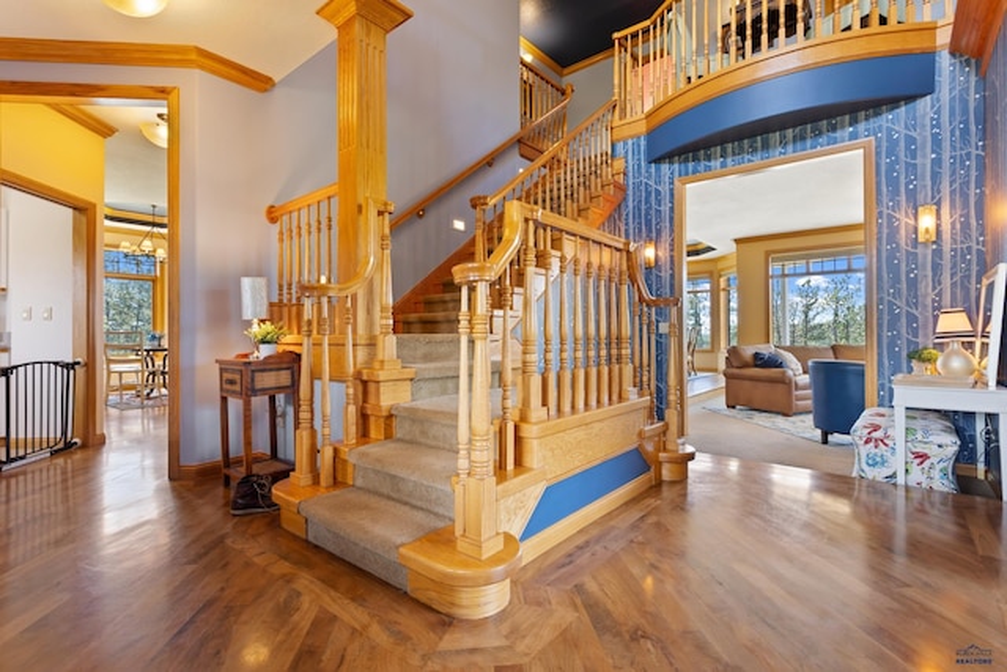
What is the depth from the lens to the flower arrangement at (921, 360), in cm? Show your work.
Opposite edges: (907, 355), (939, 355)
Physical size parallel to the image plane: about 22.8 cm
Size in pixels = 939 - 907 = 32 px
Focal length: about 480 px
Distance from the camera = focal length * physical size / size in pixels = 480 * 22.8 / 32 = 342.0 cm
